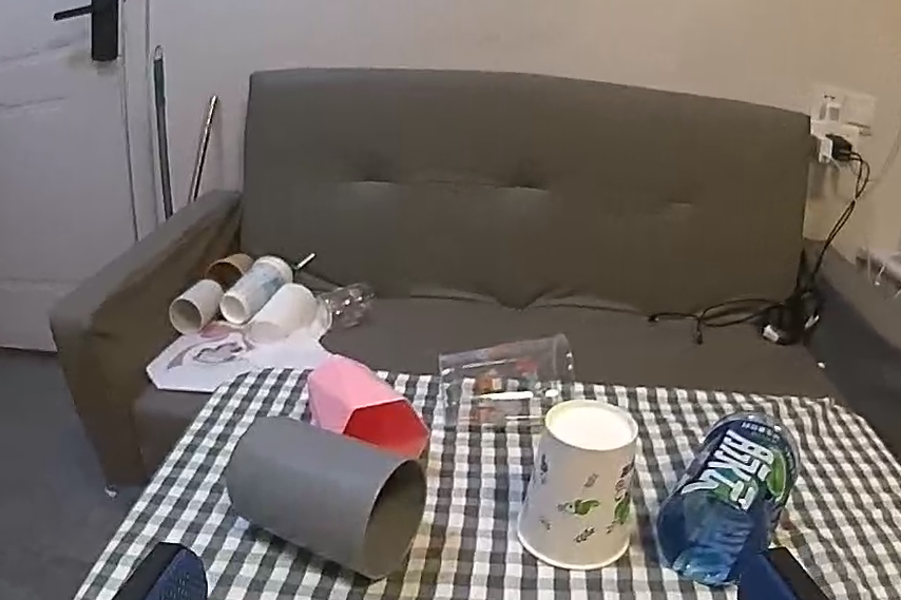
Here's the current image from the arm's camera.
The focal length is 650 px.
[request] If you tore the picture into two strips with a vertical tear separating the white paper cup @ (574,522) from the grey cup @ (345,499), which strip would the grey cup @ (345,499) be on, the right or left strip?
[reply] left
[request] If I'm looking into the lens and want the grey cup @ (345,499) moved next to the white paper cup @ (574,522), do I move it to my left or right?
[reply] left
